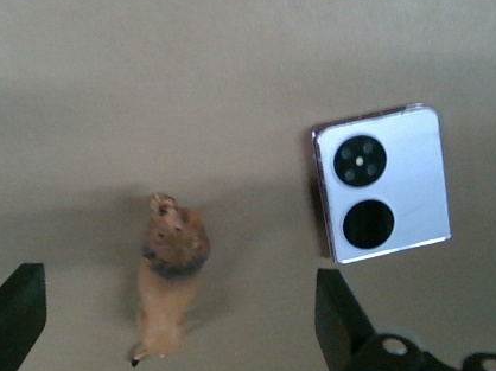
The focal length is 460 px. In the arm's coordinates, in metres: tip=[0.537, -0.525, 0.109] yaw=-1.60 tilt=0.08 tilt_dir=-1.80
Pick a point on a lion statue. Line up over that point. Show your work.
Lion statue: pixel (169, 288)
Spot straight below the gripper: (179, 247)
Offset right in the picture ≈ -0.006 m
Offset up in the picture ≈ -0.025 m
Picture right, in the arm's axes = (cos(yaw), sin(yaw)) = (cos(-1.60), sin(-1.60)) = (-0.029, -1.000)
Picture up, in the arm's axes = (-sin(yaw), cos(yaw)) = (1.000, -0.029)
Move = offset right × picture right + offset up × picture up = -0.006 × (-0.029, -1.000) + (-0.025) × (1.000, -0.029) = (-0.025, 0.007) m
New position = tip + move = (0.537, -0.525) + (-0.025, 0.007) = (0.512, -0.518) m
Length of the move = √((-0.025)² + 0.007²) = 0.026 m
Lined up before moving (within 0.02 m)? 0.026 ≥ 0.02, so no
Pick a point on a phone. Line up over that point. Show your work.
Phone: pixel (383, 183)
Spot straight below the gripper: (179, 247)
Offset right in the picture ≈ 0.119 m
Offset up in the picture ≈ 0.013 m
Picture right, in the arm's axes = (cos(yaw), sin(yaw)) = (cos(-1.60), sin(-1.60)) = (-0.029, -1.000)
Picture up, in the arm's axes = (-sin(yaw), cos(yaw)) = (1.000, -0.029)
Move = offset right × picture right + offset up × picture up = 0.119 × (-0.029, -1.000) + 0.013 × (1.000, -0.029) = (0.010, -0.119) m
New position = tip + move = (0.537, -0.525) + (0.010, -0.119) = (0.547, -0.644) m
Length of the move = √(0.010² + (-0.119)²) = 0.119 m
Lined up before moving (within 0.02 m)? 0.119 ≥ 0.02, so no
